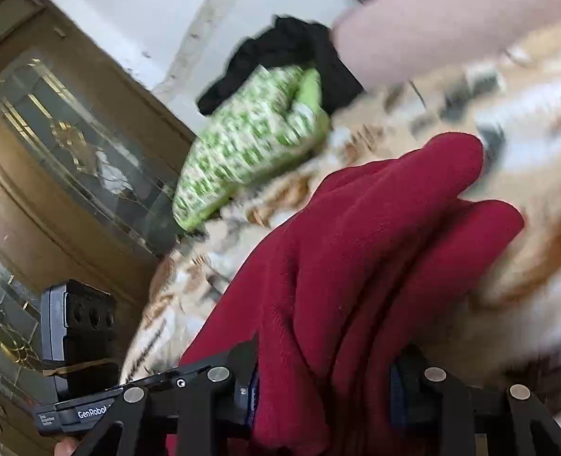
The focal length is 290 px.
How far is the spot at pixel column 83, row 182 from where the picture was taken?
approximately 995 mm

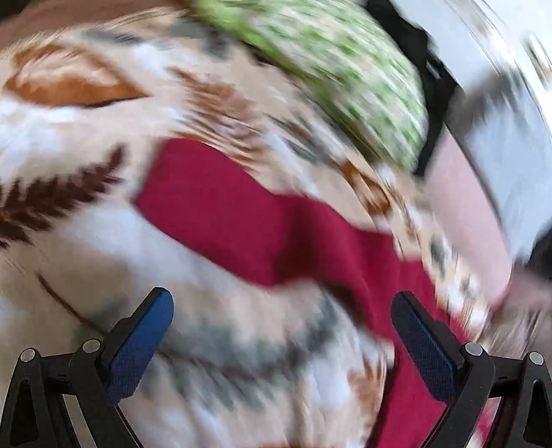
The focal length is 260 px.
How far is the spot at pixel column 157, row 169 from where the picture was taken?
approximately 173 mm

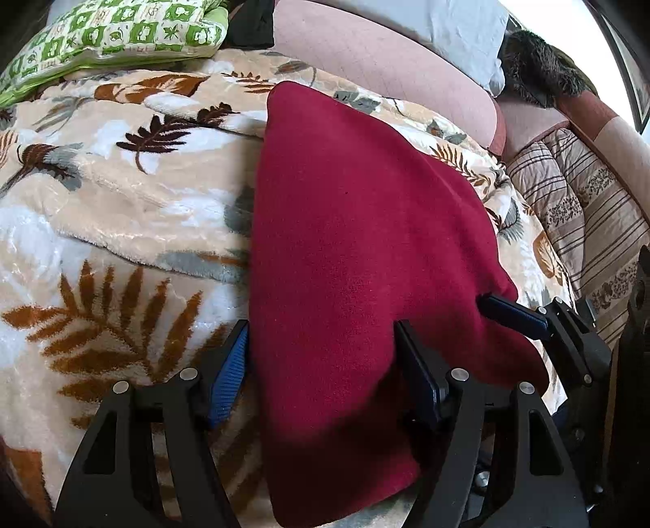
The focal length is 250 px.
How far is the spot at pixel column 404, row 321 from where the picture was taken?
approximately 103 mm

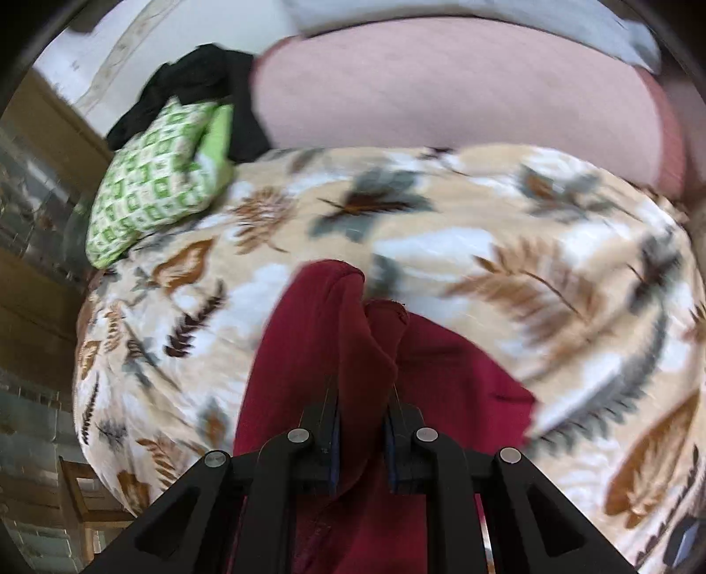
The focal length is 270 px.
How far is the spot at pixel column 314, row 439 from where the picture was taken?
approximately 79 mm

